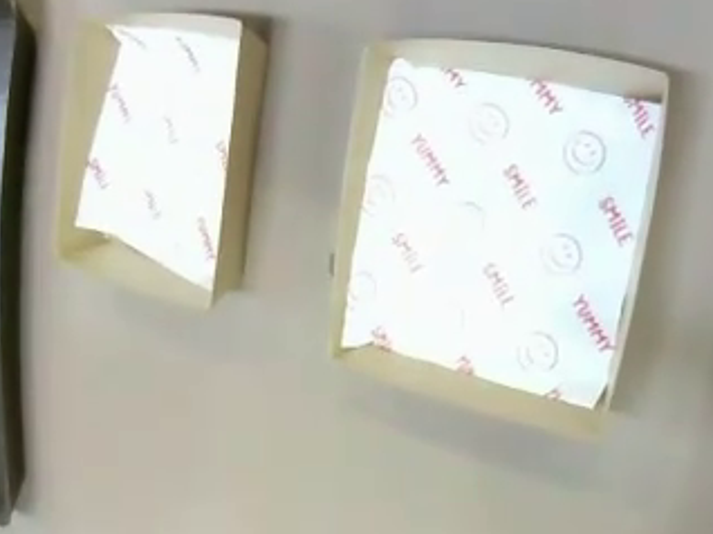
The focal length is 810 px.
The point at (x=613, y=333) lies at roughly 0.320 m from the camera.
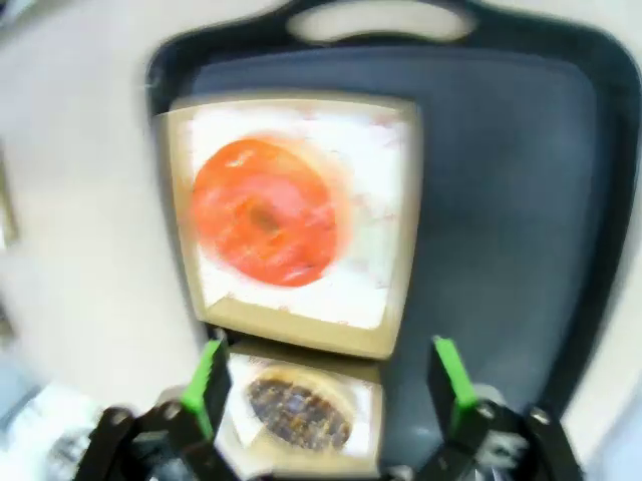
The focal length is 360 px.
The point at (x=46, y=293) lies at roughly 0.388 m from the camera.
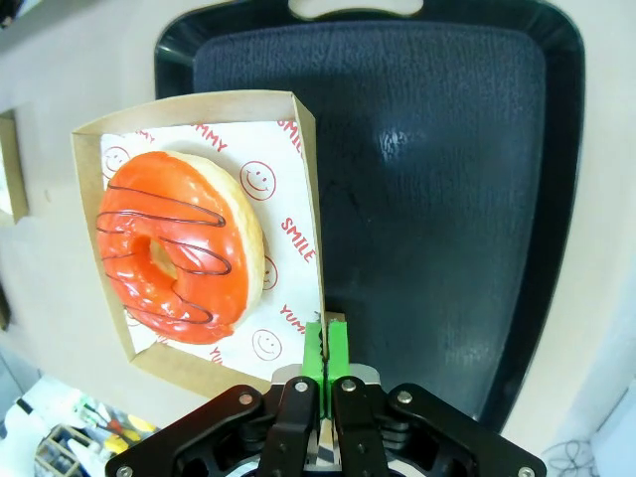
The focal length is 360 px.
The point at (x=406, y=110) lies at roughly 0.216 m from the camera.
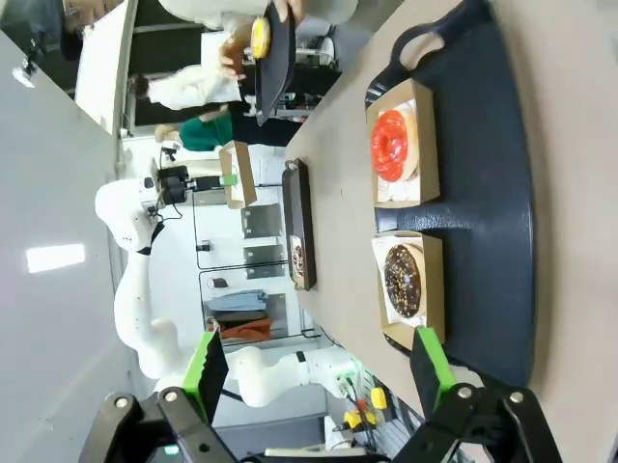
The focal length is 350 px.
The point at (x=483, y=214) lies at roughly 0.314 m from the camera.
